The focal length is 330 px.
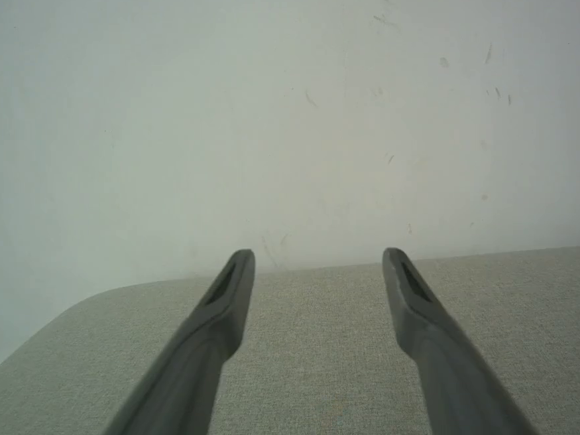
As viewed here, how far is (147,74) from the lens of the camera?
0.493 m

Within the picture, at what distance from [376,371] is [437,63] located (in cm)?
40.9

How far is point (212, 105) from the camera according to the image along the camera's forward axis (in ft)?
1.644

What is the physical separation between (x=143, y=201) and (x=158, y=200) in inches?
1.02

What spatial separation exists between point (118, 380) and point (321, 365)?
0.641ft

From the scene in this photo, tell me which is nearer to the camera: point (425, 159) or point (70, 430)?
point (70, 430)

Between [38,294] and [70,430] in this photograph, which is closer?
[70,430]

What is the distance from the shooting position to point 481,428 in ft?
0.159

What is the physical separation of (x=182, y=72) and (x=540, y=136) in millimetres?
548

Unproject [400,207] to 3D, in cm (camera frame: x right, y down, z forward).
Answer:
(18.6, -1.6, 53.1)

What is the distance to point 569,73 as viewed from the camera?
0.408 m

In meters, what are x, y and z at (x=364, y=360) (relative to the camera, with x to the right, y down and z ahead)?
(0.064, 0.123, 0.274)

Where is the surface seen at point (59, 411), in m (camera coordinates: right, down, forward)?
(-0.202, 0.170, 0.303)

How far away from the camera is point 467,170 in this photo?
0.488 meters

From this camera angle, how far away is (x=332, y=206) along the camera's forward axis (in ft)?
1.793

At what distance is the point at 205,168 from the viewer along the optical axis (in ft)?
1.791

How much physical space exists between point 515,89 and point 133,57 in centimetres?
55.7

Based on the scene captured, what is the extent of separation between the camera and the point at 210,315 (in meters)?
0.083

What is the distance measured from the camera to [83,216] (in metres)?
0.607

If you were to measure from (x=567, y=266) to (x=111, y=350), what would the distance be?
0.515m

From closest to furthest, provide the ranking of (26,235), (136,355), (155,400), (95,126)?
(155,400), (136,355), (95,126), (26,235)

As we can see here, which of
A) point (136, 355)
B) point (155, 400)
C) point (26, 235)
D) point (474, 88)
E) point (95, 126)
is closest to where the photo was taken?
point (155, 400)

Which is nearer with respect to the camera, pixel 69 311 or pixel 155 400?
pixel 155 400
